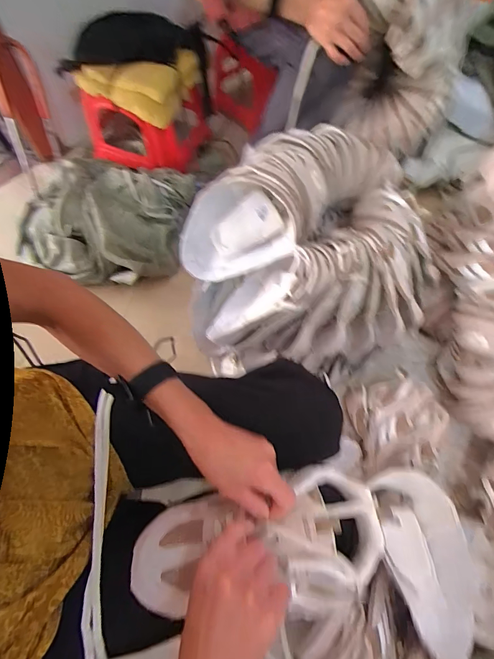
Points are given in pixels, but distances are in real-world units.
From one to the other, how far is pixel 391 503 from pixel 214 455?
486mm

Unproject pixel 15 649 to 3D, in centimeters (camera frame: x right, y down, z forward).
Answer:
(-21.4, 29.6, 32.7)

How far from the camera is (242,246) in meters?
0.685

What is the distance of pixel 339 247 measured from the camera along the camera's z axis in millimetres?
636

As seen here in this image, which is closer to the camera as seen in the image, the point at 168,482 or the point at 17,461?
the point at 17,461

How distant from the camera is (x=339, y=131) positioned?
75.8 cm

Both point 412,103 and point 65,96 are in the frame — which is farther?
point 65,96

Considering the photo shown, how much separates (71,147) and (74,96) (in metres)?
0.220

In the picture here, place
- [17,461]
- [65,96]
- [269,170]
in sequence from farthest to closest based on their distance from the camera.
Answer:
1. [65,96]
2. [269,170]
3. [17,461]

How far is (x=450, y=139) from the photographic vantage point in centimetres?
105.5

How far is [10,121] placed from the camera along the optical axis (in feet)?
3.035

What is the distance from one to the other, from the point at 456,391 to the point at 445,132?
79.0cm

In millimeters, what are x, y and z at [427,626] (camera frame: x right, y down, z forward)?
(256, 423, 509)

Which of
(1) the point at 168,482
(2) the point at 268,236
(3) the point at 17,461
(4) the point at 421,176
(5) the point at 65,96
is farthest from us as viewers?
(4) the point at 421,176

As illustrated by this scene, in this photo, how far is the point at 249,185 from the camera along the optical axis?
631 millimetres

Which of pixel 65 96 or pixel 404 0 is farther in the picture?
pixel 65 96

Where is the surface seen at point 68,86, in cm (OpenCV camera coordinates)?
(-46.1, -62.8, 89.9)

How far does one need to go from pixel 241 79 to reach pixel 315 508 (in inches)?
56.63

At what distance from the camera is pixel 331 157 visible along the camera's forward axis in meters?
0.650

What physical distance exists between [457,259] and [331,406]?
19.33 inches

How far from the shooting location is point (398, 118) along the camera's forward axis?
0.807 metres

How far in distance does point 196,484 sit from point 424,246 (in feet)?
1.937

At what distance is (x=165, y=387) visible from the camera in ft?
1.123
